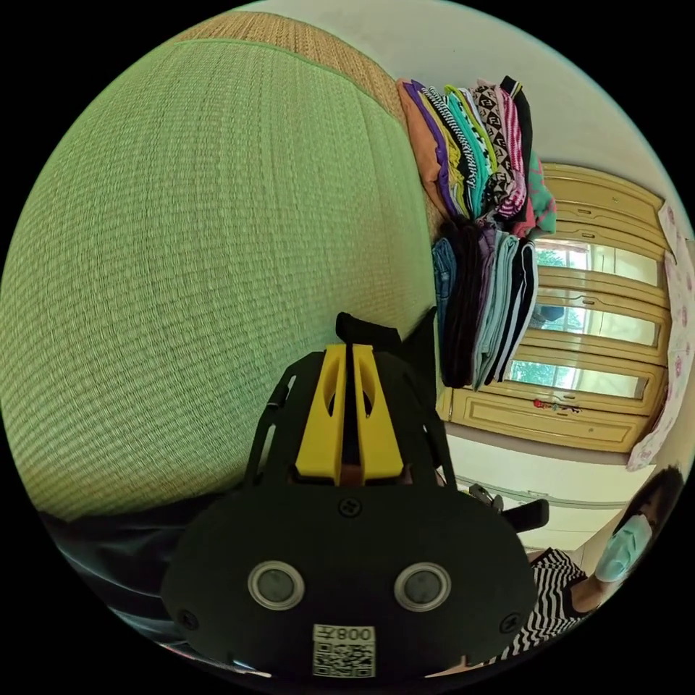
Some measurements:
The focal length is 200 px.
How far is pixel 426,313 from where the picture was taken? Round it.
Answer:
44 cm
Along the viewing direction, how far away is pixel 484,215? Round it.
Answer:
47 cm
how far away is pixel 460,243 from the camera in this shot
Round it.
Answer:
39 cm
What's the range from the camera to pixel 232,425? Round it.
Answer:
16 cm
Pixel 243,394 — depth? Round it.
Answer:
16 cm
How far is pixel 459,200 from where the picture was taken? Round it.
Answer:
43 cm
Pixel 362,296 — depth? Round it.
Answer:
27 cm
